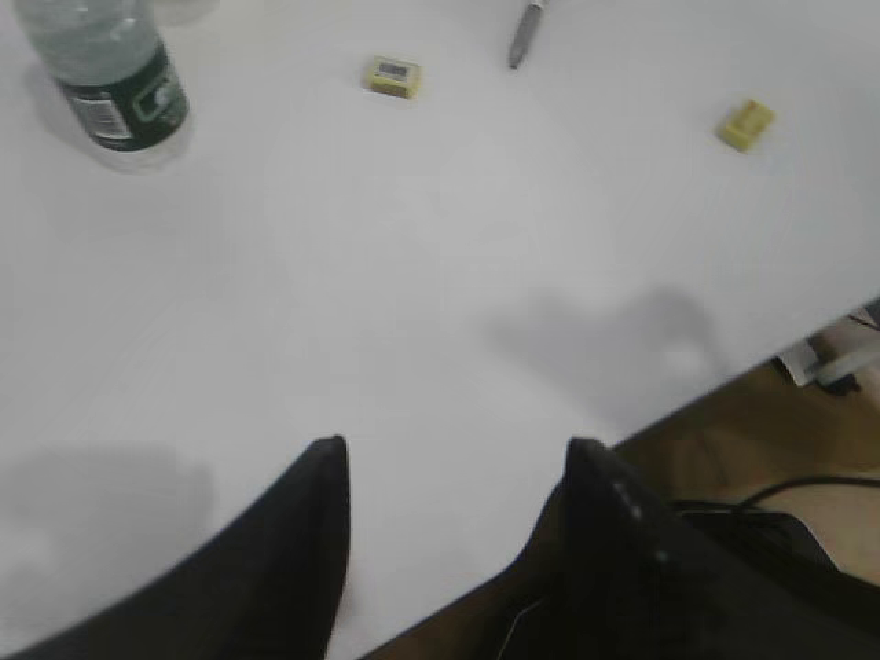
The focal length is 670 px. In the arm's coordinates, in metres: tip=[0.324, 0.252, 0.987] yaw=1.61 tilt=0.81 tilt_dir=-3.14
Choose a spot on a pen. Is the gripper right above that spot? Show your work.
Pen: at (527, 33)
Going straight down, the gripper lands at: (426, 579)
Gap right in the picture ≈ 0.061 m
Gap up in the picture ≈ 0.348 m
Picture right, in the arm's axes = (cos(yaw), sin(yaw)) = (cos(1.61), sin(1.61)) = (-0.039, 0.999)
Picture up, in the arm's axes = (-sin(yaw), cos(yaw)) = (-0.999, -0.039)
Move = gap right × picture right + gap up × picture up = 0.061 × (-0.039, 0.999) + 0.348 × (-0.999, -0.039) = (-0.350, 0.047) m
New position = tip + move = (0.324, 0.252) + (-0.350, 0.047) = (-0.026, 0.299) m
Length of the move = √((-0.350)² + 0.047²) = 0.353 m
Lined up (within 0.02 m)? 0.353 ≥ 0.02, so no
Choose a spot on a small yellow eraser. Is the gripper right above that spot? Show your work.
Small yellow eraser: at (747, 124)
Going straight down, the gripper lands at: (426, 579)
Gap right in the picture ≈ 0.197 m
Gap up in the picture ≈ 0.270 m
Picture right, in the arm's axes = (cos(yaw), sin(yaw)) = (cos(1.61), sin(1.61)) = (-0.039, 0.999)
Picture up, in the arm's axes = (-sin(yaw), cos(yaw)) = (-0.999, -0.039)
Move = gap right × picture right + gap up × picture up = 0.197 × (-0.039, 0.999) + 0.270 × (-0.999, -0.039) = (-0.277, 0.186) m
New position = tip + move = (0.324, 0.252) + (-0.277, 0.186) = (0.047, 0.438) m
Length of the move = √((-0.277)² + 0.186²) = 0.334 m
Lined up (within 0.02 m)? 0.334 ≥ 0.02, so no
